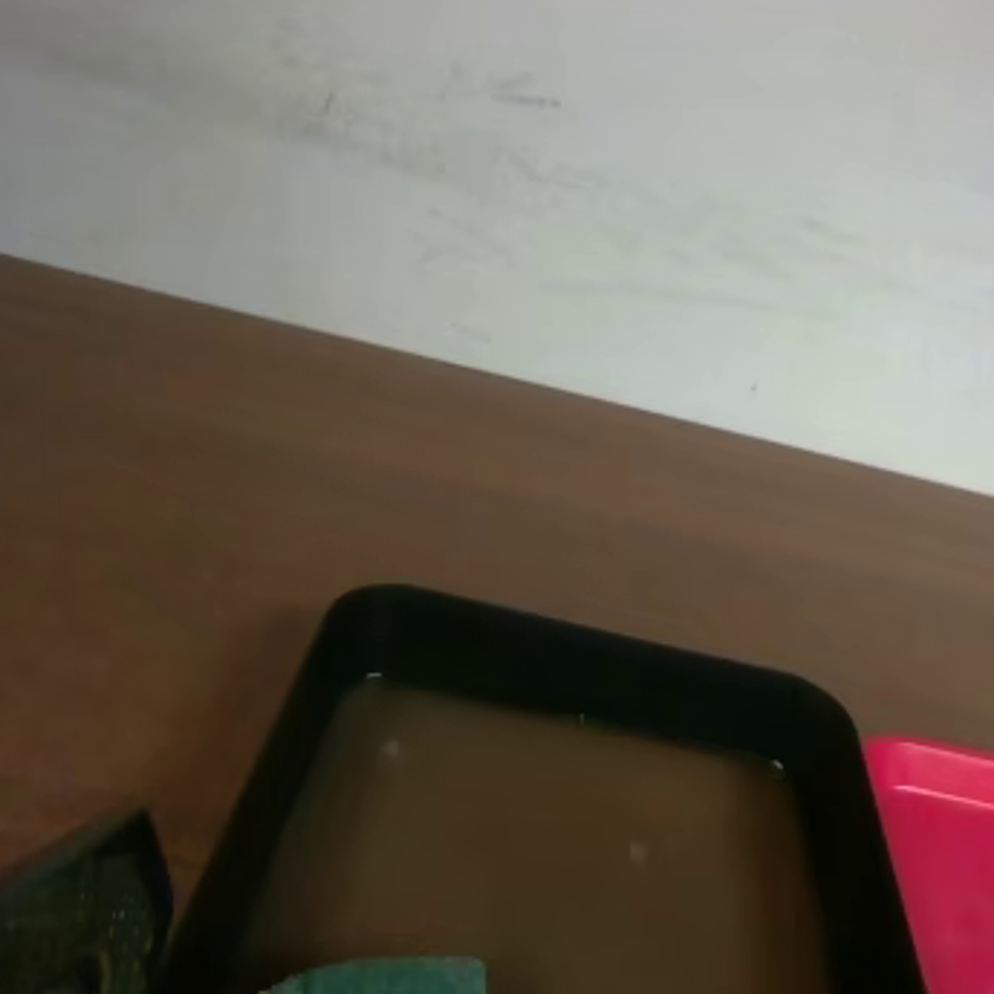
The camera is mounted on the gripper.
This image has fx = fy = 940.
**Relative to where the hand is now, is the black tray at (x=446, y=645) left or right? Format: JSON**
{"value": "left"}

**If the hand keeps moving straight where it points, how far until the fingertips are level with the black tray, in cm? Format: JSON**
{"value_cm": 21.3}

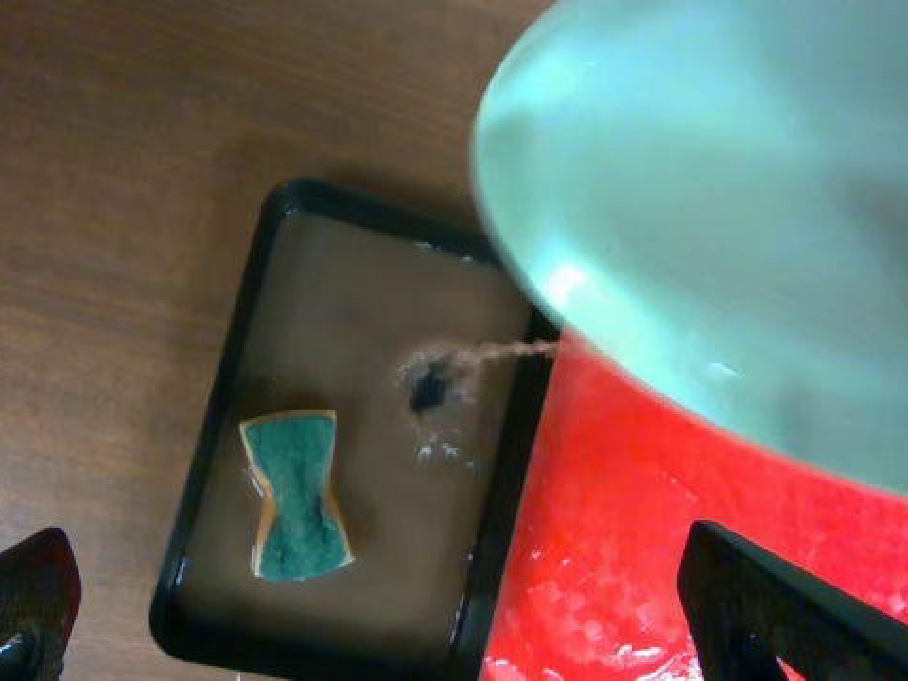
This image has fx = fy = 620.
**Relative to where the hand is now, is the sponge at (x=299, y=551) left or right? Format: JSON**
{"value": "left"}

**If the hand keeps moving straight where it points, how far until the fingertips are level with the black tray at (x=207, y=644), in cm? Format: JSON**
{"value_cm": 16.3}

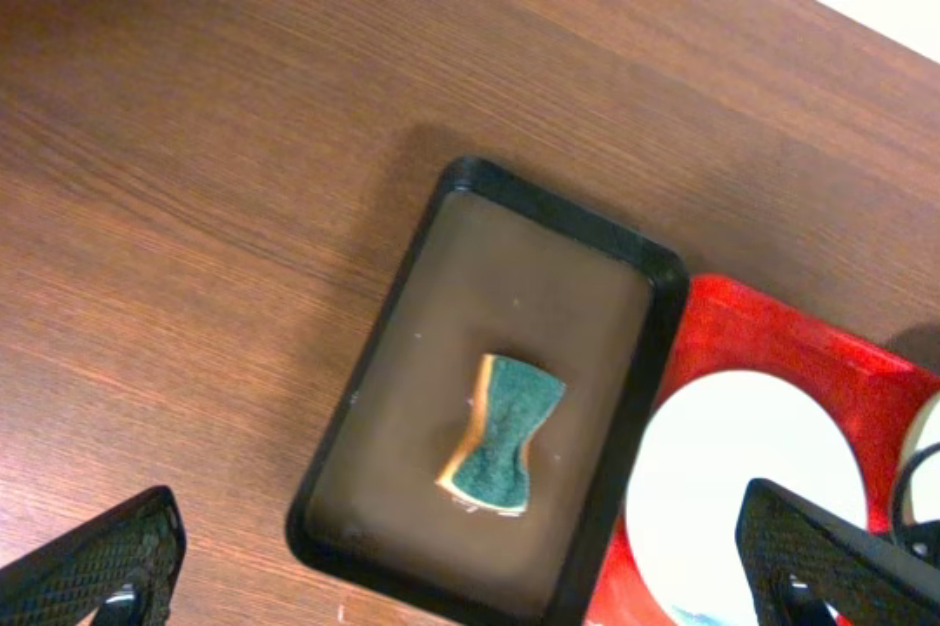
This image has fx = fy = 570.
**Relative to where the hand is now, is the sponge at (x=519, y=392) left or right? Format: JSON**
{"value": "right"}

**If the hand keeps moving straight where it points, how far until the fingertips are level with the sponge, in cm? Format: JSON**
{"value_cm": 24.1}

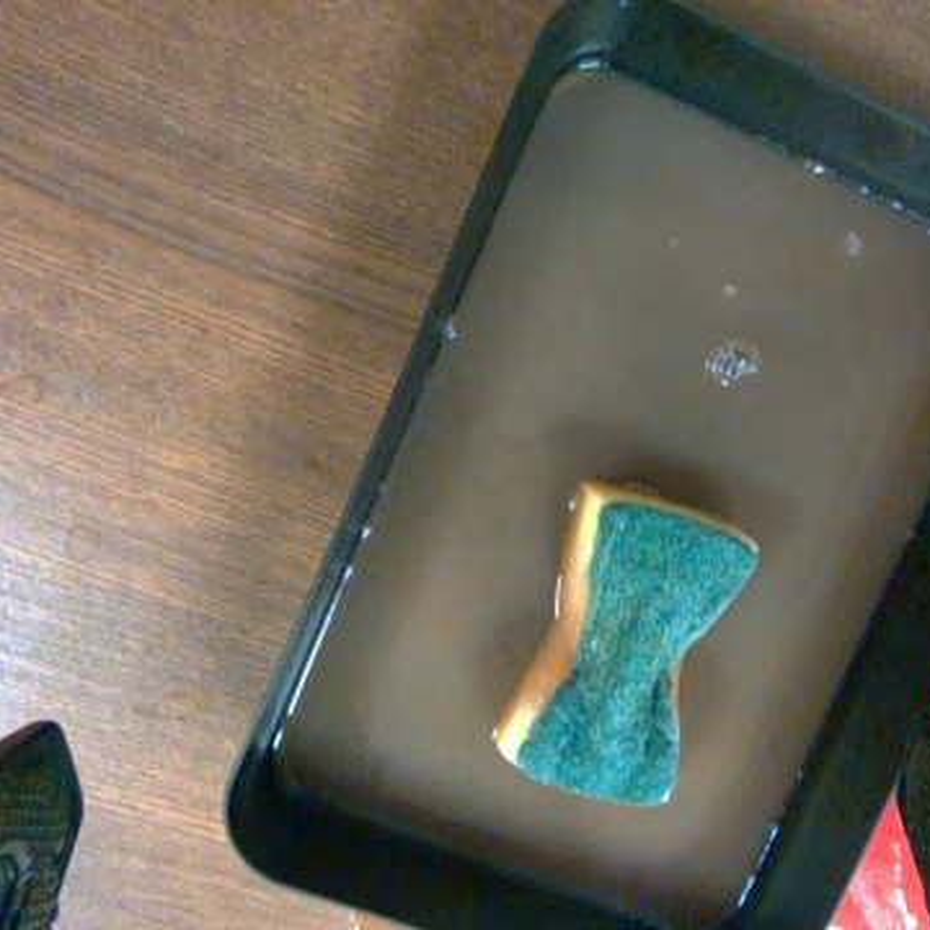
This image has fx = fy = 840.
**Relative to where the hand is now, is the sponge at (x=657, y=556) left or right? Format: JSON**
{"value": "right"}

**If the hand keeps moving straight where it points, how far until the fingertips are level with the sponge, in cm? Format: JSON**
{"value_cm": 14.1}

